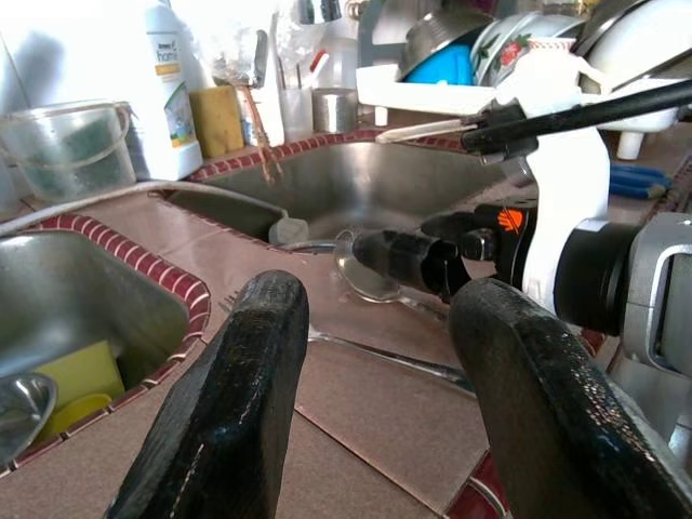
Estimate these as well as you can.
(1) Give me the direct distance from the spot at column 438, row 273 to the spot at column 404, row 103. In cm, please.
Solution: 54.0 centimetres
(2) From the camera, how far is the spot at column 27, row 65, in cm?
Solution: 47.2 centimetres
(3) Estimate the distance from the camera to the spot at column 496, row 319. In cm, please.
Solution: 8.2 centimetres
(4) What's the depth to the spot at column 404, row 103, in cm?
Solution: 69.3 centimetres
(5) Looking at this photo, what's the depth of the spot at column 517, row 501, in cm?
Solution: 7.6 centimetres
